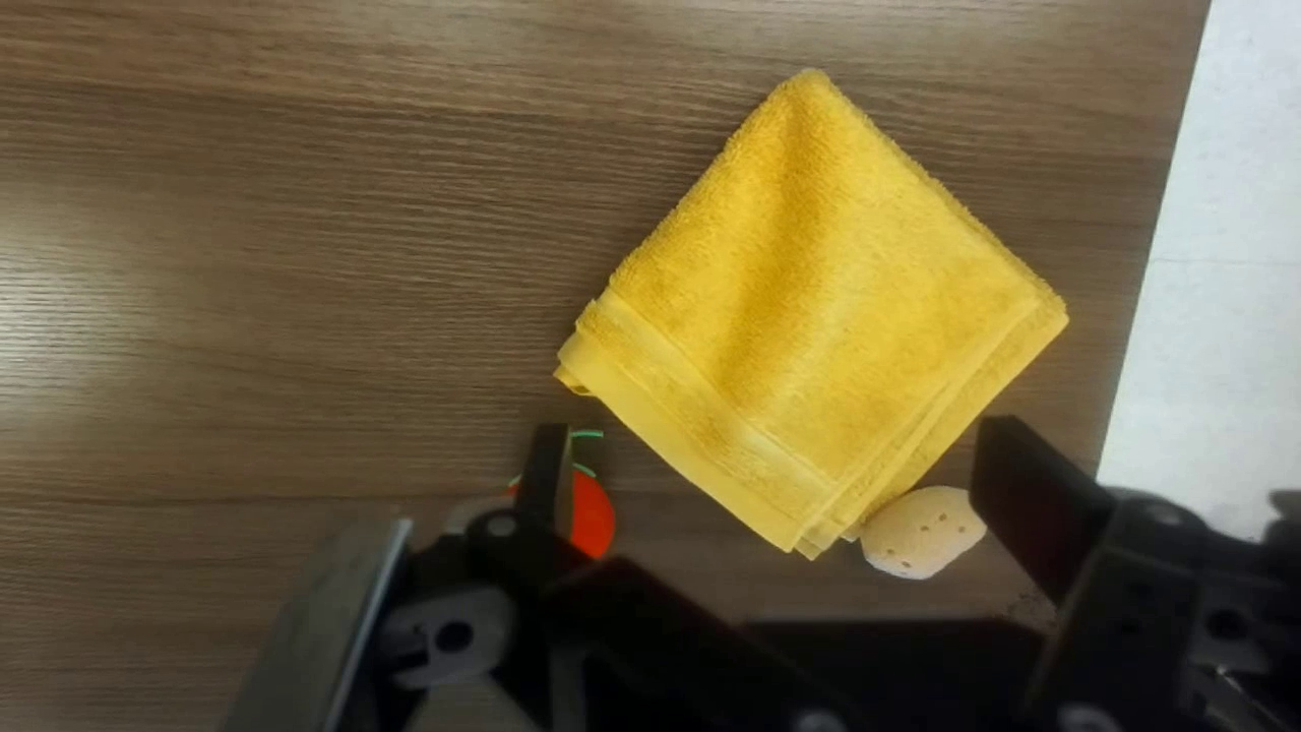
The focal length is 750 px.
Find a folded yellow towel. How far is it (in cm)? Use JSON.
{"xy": [813, 315], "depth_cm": 33.7}
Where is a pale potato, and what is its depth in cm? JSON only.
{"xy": [924, 531], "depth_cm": 37.1}
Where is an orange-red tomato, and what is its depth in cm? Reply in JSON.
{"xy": [592, 517], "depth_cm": 37.2}
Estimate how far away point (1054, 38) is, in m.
0.325
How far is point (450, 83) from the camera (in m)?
0.324
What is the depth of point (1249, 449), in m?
0.385
